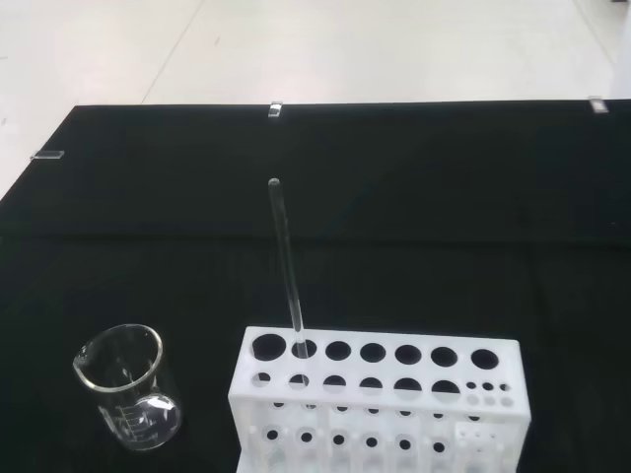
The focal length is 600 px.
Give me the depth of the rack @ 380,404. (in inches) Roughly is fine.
about 18 inches
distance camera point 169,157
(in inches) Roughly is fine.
about 35 inches
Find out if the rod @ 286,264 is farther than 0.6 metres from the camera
no
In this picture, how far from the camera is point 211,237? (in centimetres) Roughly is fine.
about 75 centimetres
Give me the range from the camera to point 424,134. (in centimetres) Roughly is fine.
about 91 centimetres
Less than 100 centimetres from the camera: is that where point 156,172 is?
yes
